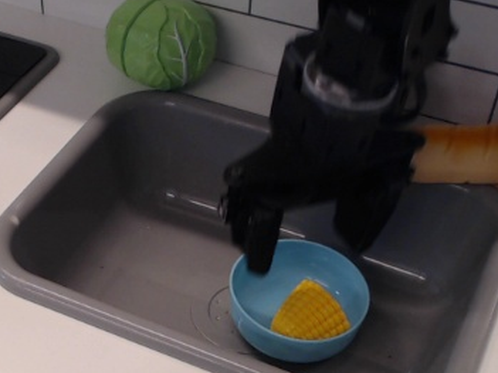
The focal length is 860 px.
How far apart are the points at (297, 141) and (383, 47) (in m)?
0.069
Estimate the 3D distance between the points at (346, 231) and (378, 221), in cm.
2.5
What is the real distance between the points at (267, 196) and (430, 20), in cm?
10.4
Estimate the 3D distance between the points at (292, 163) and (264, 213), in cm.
2.6
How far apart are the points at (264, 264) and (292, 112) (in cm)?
7.6
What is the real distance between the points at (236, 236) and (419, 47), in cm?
13.5
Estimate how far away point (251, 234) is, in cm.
40.4
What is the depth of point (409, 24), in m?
0.318
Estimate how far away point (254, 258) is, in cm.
41.9
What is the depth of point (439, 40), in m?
0.346
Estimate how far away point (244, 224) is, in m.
0.409
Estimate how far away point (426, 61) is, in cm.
35.0
